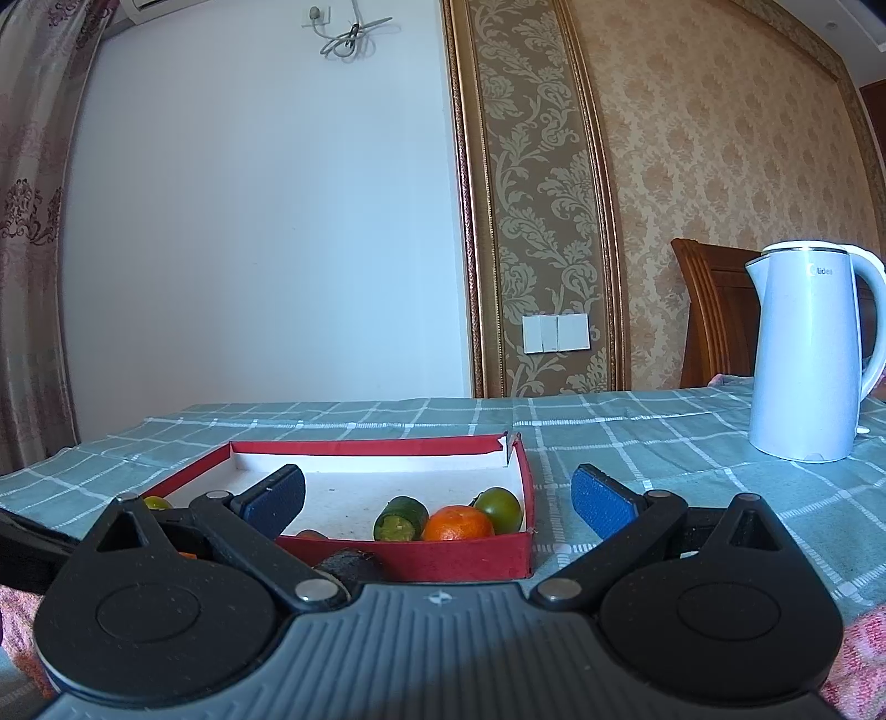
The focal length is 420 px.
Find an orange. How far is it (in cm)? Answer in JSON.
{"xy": [453, 521], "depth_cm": 24.6}
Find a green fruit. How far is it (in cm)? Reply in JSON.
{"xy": [496, 503], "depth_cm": 27.4}
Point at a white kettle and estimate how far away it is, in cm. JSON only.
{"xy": [789, 401], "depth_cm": 31.3}
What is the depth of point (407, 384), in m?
1.025
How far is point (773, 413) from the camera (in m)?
0.332
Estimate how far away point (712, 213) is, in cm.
105.3
